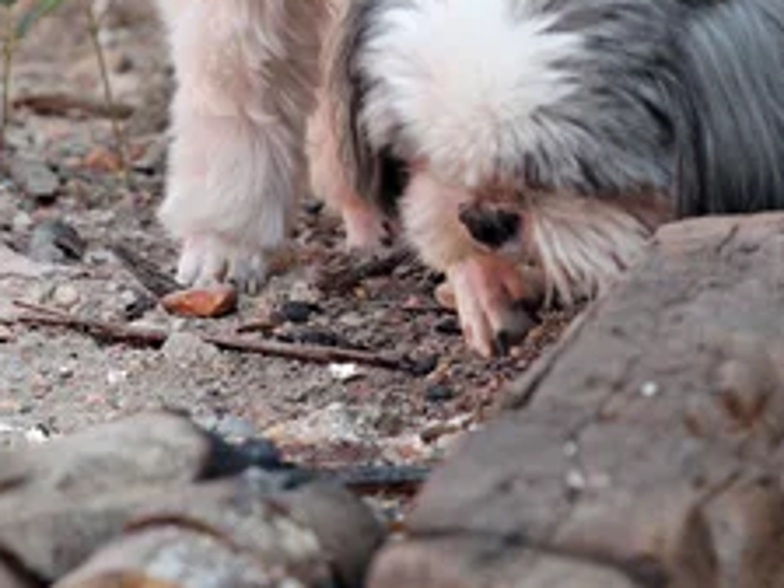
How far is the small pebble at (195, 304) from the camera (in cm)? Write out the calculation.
Endpoints: (162, 306), (238, 299)
Real size: about 10.5 cm
Size in the image = sqrt((238 - 162)^2 + (306 - 299)^2) = 76 px
Focal length: about 3060 px
Depth = focal length * real size / size in the image = 3060 * 10.5 / 76 = 422.8 cm
